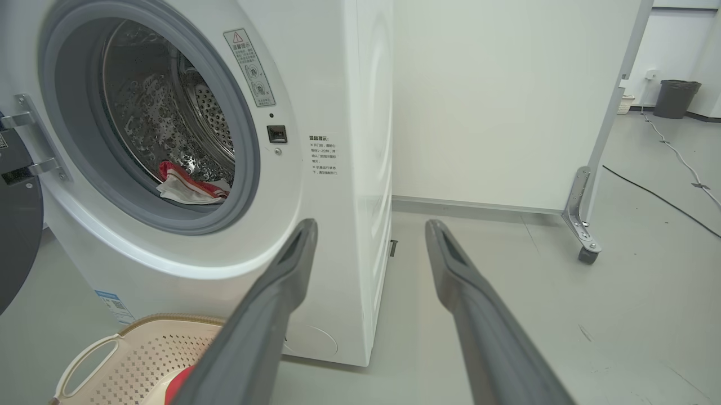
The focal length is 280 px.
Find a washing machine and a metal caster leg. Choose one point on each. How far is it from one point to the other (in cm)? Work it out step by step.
Washing machine: at (234, 89), depth ≈ 30.6 cm
Metal caster leg: at (589, 252), depth ≈ 75.4 cm
Gap in the image plane ≈ 81.6 cm
Depth gap = 75.4 - 30.6 = 44.8 cm
Total distance = sqrt(gap in the image plane^2 + depth gap^2) = sqrt(81.6^2 + 44.8^2) = 93.1 cm
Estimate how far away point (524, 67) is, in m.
0.694
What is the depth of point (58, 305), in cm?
71.0
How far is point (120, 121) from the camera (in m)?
0.466
